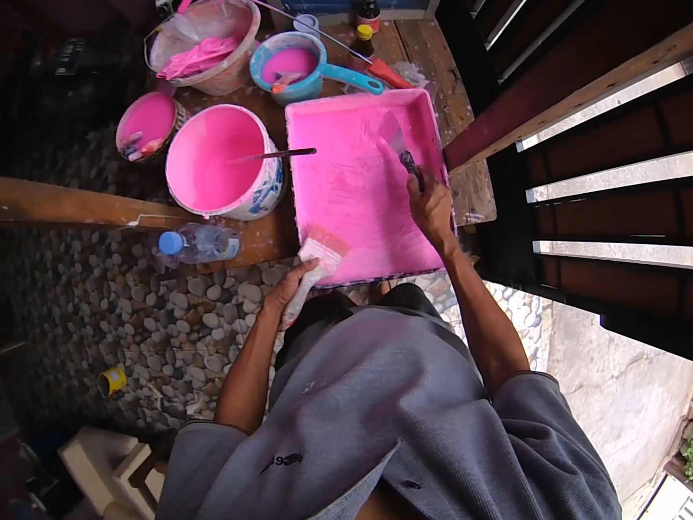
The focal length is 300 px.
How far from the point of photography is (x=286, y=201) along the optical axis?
573 mm

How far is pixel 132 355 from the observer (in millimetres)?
1379

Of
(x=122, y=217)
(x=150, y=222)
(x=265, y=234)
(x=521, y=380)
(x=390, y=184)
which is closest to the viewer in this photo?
(x=521, y=380)

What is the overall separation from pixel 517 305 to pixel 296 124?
1.450 m

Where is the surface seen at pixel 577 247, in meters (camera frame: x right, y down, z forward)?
(1.448, -0.076, 1.475)

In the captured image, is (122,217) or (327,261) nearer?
(122,217)

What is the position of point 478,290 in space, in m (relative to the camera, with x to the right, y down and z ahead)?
(0.182, 0.042, 0.388)

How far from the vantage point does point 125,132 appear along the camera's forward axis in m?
0.450

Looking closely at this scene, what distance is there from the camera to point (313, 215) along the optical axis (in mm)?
550

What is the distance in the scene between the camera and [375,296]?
51.90 inches

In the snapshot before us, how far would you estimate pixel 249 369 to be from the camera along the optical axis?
40.3 centimetres

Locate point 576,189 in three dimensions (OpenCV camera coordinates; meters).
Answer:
(1.408, -0.433, 1.409)

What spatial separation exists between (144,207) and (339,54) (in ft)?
1.720

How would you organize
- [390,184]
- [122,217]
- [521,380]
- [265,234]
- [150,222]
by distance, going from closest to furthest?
[521,380] → [122,217] → [150,222] → [390,184] → [265,234]

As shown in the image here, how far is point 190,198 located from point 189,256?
102 millimetres

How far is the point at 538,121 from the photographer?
24.2 cm

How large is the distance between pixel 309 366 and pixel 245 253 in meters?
0.336

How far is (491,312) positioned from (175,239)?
44.6cm

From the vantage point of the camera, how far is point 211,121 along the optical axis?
0.458 meters

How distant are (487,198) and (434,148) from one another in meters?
0.180

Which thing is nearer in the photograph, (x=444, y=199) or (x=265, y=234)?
(x=444, y=199)

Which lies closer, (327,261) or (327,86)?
(327,261)

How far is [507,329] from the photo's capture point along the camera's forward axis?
362mm
